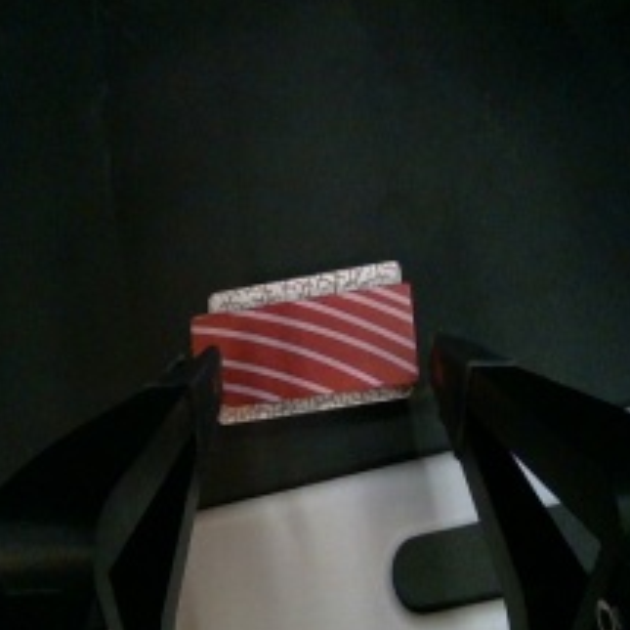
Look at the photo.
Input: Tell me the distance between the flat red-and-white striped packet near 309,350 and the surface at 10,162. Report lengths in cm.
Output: approx. 16.2 cm
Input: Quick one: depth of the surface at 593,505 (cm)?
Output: approx. 7.7 cm
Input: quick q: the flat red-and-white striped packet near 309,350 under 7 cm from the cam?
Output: no
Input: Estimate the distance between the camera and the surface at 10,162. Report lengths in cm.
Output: approx. 21.2 cm
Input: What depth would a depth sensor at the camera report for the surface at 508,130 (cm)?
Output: approx. 19.4 cm
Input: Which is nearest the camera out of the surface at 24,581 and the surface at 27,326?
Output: the surface at 24,581
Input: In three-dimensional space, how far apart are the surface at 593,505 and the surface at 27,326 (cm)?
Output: approx. 21.8 cm
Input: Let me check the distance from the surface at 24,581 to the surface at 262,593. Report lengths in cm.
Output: approx. 13.1 cm
